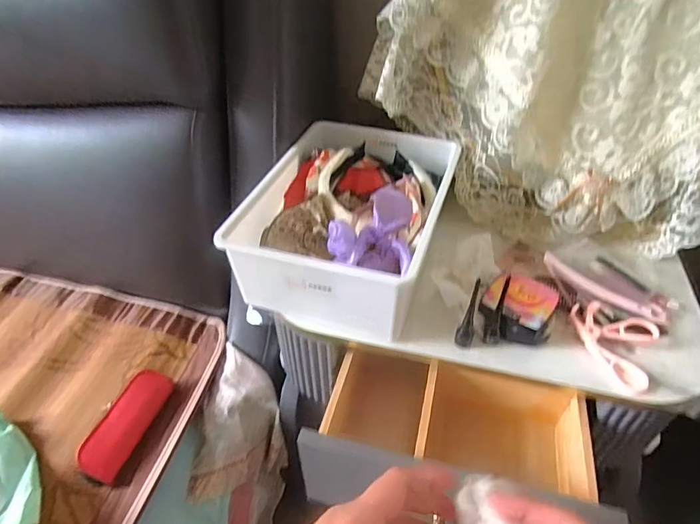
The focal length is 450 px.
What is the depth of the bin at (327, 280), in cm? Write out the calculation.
Edge pixels: (361, 125), (297, 315)
Real size ≈ 24.5 cm
Size in the image = √((361 - 297)² + (315 - 125)²) = 200 px
Depth = focal length × real size / size in the image = 450 × 24.5 / 200 = 55.1 cm
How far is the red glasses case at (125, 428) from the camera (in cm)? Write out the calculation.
Edge pixels: (157, 372), (87, 478)
Real size ≈ 16.1 cm
Size in the image = √((157 - 87)² + (478 - 372)²) = 127 px
Depth = focal length × real size / size in the image = 450 × 16.1 / 127 = 57.0 cm
